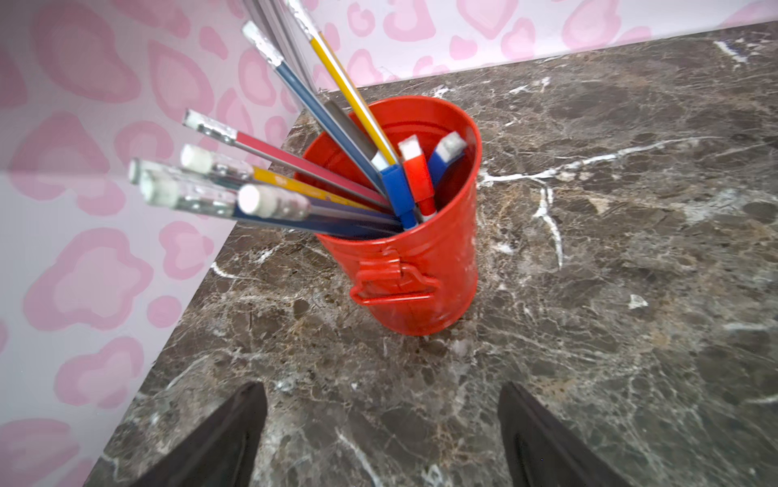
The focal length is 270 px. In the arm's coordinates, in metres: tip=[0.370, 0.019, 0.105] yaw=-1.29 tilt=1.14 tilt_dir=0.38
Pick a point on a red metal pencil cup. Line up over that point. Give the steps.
Red metal pencil cup: at (421, 287)
Going straight down, the gripper lands at: (414, 426)
Offset right in the image ≈ 0.018 m
Offset up in the image ≈ 0.045 m
Image right, in the arm's axes = (cos(yaw), sin(yaw)) = (cos(-1.29), sin(-1.29)) = (0.277, -0.961)
Image up, in the arm's axes = (-sin(yaw), cos(yaw)) = (0.961, 0.277)
Move = offset right · image right + offset up · image up = 0.018 · (0.277, -0.961) + 0.045 · (0.961, 0.277) = (0.048, -0.005) m
Goal = tip + move = (0.370, 0.019) + (0.048, -0.005) = (0.418, 0.014) m
Distance to move = √(0.048² + (-0.005)²) = 0.048 m
Lined up before the move (within 0.02 m)? 0.048 ≥ 0.02, so no
